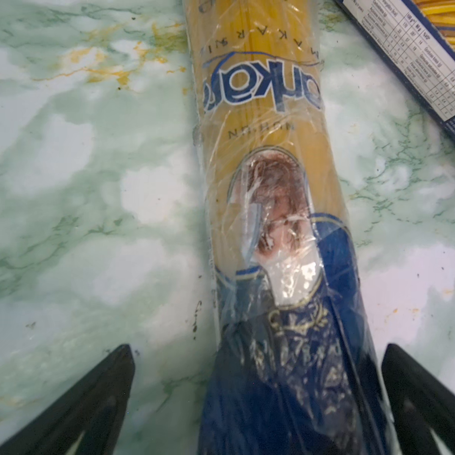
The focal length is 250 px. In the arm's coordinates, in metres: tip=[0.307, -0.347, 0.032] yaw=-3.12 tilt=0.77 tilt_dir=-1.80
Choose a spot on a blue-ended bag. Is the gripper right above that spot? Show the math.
Blue-ended bag: pixel (270, 165)
Going straight down, the gripper lands at: (254, 358)
Error right in the image ≈ 0.002 m
Error up in the image ≈ 0.066 m
Image right, in the arm's axes = (cos(yaw), sin(yaw)) = (cos(-3.12), sin(-3.12)) = (-1.000, -0.022)
Image up, in the arm's axes = (-sin(yaw), cos(yaw)) = (0.022, -1.000)
Move = error right × image right + error up × image up = 0.002 × (-1.000, -0.022) + 0.066 × (0.022, -1.000) = (-0.001, -0.066) m
New position = tip + move = (0.307, -0.347) + (-0.001, -0.066) = (0.306, -0.413) m
Distance to move = √((-0.001)² + (-0.066)²) = 0.066 m
Lined up (within 0.02 m)? 0.066 ≥ 0.02, so no
